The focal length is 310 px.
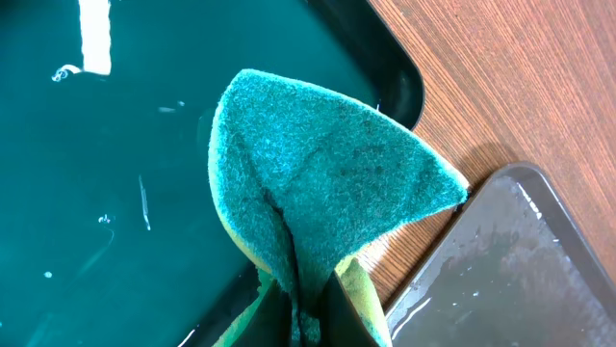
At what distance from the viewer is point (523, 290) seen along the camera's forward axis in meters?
0.288

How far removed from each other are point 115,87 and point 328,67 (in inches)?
4.54

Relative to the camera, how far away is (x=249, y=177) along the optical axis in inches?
3.39

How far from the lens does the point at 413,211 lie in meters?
0.082

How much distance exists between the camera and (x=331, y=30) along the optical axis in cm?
18.2

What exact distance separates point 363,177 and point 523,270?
282mm

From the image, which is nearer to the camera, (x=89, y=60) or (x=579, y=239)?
(x=89, y=60)

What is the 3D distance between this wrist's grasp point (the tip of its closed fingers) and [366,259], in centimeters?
13.8

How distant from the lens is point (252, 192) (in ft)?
0.281

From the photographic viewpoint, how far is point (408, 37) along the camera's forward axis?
0.211 meters

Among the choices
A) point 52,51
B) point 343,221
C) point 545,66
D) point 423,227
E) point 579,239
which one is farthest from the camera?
point 579,239

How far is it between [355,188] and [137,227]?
134 mm

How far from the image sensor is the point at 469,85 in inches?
9.21

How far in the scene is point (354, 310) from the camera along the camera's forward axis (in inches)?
2.63

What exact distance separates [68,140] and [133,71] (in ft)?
0.148

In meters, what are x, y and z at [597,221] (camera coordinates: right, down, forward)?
(0.296, 0.048, 0.317)

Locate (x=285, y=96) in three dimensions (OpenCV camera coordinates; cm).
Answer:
(-0.6, -2.1, 8.7)

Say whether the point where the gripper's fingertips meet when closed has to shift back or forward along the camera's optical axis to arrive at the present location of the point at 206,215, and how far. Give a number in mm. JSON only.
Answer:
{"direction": "forward", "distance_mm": 83}

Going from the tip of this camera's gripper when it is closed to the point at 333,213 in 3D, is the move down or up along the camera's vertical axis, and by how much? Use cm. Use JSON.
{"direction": "up", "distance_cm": 2.3}

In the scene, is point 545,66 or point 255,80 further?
point 545,66

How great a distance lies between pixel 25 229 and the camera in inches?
5.86

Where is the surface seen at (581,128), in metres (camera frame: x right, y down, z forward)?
(0.254, -0.043, 0.287)

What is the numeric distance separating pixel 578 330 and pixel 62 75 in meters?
0.492

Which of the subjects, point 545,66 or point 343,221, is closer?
point 343,221

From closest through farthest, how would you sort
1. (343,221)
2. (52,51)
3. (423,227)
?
(343,221) → (52,51) → (423,227)

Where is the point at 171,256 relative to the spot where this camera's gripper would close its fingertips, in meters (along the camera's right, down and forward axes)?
(-0.076, 0.013, 0.080)
